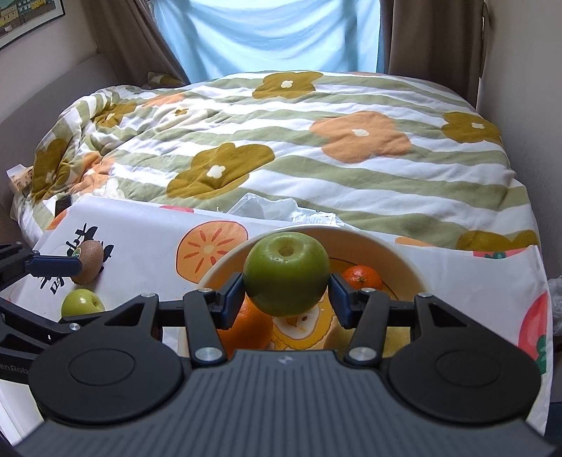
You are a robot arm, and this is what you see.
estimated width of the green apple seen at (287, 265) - 4.3 cm
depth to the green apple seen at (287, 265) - 12.1 cm
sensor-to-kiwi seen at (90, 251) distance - 25.4 cm
